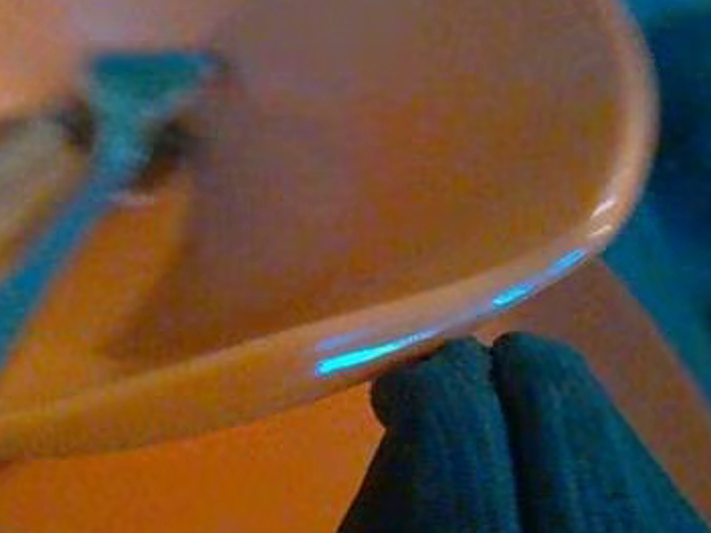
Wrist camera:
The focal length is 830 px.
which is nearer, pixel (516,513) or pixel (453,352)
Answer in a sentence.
The nearer to the camera, of pixel (516,513) and pixel (453,352), is pixel (516,513).
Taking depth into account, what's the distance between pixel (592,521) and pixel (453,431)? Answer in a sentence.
Taking depth into account, pixel (592,521) and pixel (453,431) are 1.5 centimeters apart.
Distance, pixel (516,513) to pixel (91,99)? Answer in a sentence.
The distance of pixel (516,513) from pixel (91,99) is about 16.0 centimeters.
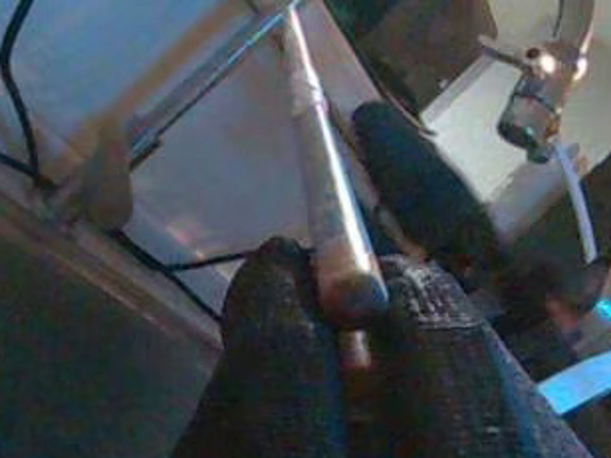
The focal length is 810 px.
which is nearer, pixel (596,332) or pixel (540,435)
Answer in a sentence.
The nearer to the camera, of pixel (596,332) and pixel (540,435), is pixel (540,435).
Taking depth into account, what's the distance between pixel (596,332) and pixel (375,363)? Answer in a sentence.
Taking depth into account, pixel (596,332) and pixel (375,363) are 18.5 centimeters apart.
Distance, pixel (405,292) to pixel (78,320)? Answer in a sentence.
The distance of pixel (405,292) from pixel (78,320) is about 46.0 centimeters.
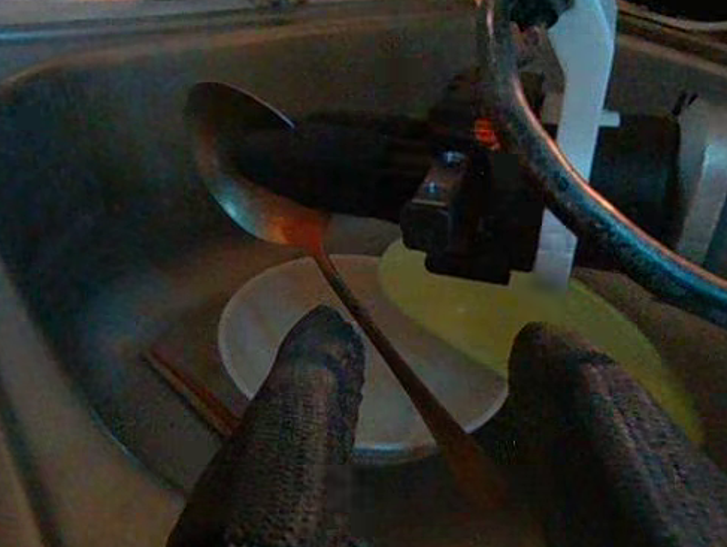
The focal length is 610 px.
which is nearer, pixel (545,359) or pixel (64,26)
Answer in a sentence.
The nearer to the camera, of pixel (545,359) and pixel (64,26), is pixel (545,359).
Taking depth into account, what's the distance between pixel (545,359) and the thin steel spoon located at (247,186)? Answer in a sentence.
Taking depth into account, pixel (545,359) and the thin steel spoon located at (247,186) are 15.6 centimeters apart.
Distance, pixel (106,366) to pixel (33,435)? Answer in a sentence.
The distance of pixel (106,366) from pixel (33,435) is about 23.7 centimeters.
